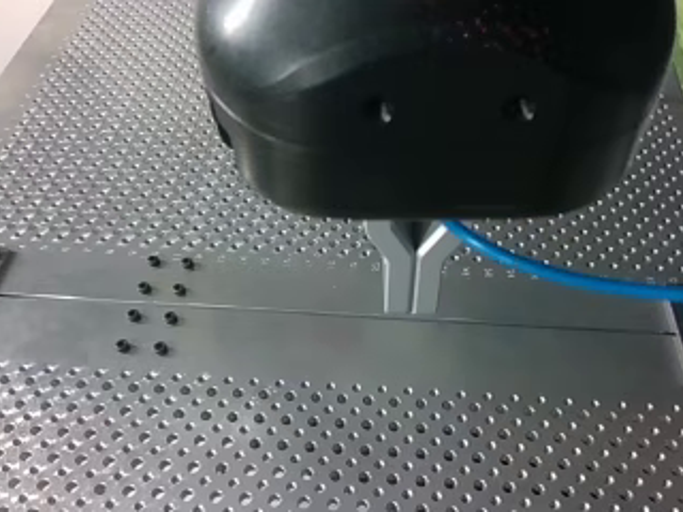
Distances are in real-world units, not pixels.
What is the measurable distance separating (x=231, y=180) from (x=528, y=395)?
352 millimetres

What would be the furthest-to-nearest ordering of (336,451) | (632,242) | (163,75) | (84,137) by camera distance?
(163,75), (84,137), (632,242), (336,451)

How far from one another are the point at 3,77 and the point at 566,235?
0.652 m

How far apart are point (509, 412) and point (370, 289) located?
15.6cm

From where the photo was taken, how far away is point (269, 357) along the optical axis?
0.514 meters

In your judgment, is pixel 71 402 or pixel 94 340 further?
pixel 94 340

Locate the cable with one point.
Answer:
(585, 284)

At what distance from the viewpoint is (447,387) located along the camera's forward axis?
494 millimetres

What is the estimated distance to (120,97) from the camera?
0.748m

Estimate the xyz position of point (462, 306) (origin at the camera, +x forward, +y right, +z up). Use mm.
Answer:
(545, 102, -43)

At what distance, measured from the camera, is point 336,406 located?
0.485 m

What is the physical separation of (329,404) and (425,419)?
0.073 metres

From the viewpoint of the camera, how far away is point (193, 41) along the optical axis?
82.4 cm

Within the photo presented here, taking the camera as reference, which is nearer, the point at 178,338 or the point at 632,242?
the point at 178,338

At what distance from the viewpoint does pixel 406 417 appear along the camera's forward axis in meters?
0.481

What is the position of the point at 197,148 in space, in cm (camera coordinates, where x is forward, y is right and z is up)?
(68.7, -15.0, 11.2)

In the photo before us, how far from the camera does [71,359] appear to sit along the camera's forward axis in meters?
0.516

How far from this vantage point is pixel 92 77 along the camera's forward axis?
2.532ft
